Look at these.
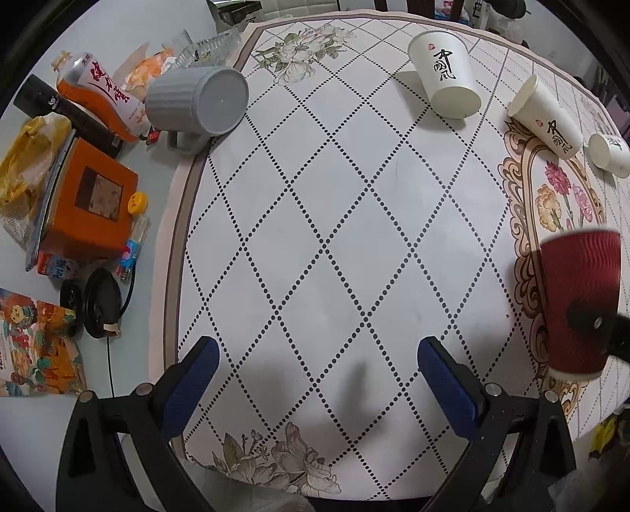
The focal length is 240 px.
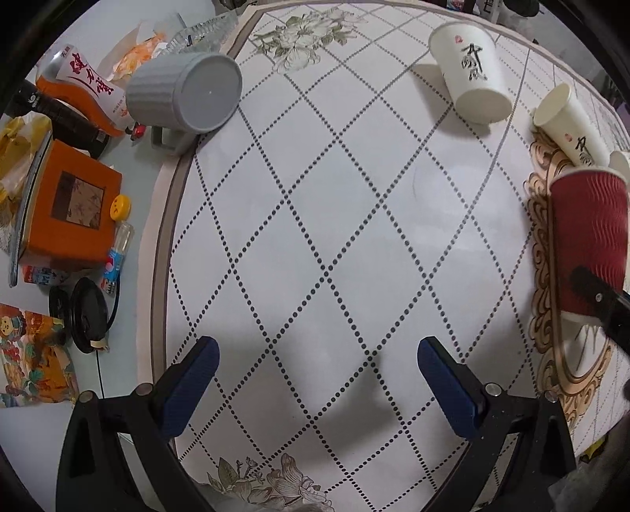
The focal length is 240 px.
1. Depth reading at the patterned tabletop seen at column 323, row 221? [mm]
161 mm
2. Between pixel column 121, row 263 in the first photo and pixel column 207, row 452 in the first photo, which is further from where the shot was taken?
pixel column 121, row 263 in the first photo
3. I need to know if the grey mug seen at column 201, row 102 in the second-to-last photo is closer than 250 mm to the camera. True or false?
true
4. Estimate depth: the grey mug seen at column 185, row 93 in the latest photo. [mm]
127 mm
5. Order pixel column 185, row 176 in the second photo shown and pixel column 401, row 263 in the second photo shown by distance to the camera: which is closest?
pixel column 401, row 263 in the second photo shown
